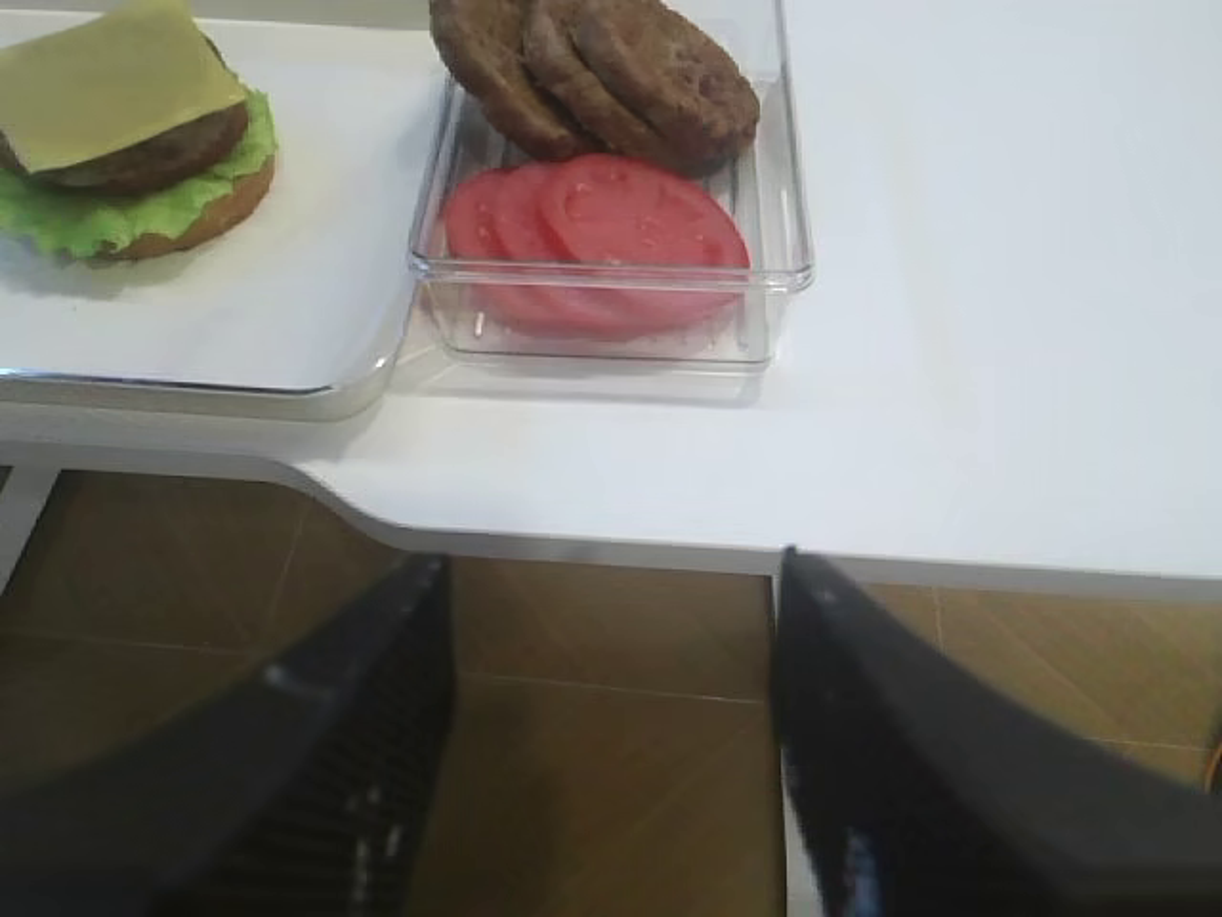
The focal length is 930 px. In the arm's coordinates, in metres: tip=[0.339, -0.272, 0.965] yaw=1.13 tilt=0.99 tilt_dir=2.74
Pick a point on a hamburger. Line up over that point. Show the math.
Hamburger: at (138, 151)
Going straight down, the gripper lands at: (636, 852)
Offset right in the image ≈ -0.178 m
Offset up in the image ≈ 0.229 m
Image right, in the arm's axes = (cos(yaw), sin(yaw)) = (cos(1.13), sin(1.13)) = (0.427, 0.904)
Image up, in the arm's axes = (-sin(yaw), cos(yaw)) = (-0.904, 0.427)
Move = offset right × image right + offset up × image up = -0.178 × (0.427, 0.904) + 0.229 × (-0.904, 0.427) = (-0.283, -0.063) m
New position = tip + move = (0.339, -0.272) + (-0.283, -0.063) = (0.056, -0.335) m
Length of the move = √((-0.283)² + (-0.063)²) = 0.290 m
Lined up to begin with (within 0.02 m)? 0.290 ≥ 0.02, so no
